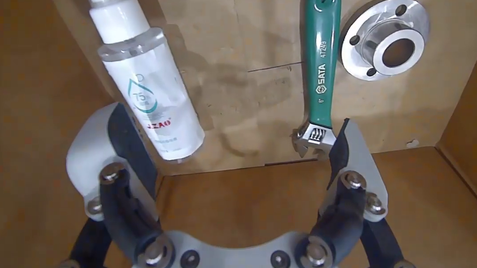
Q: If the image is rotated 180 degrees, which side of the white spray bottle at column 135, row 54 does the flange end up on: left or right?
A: left
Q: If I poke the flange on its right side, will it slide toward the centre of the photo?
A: yes
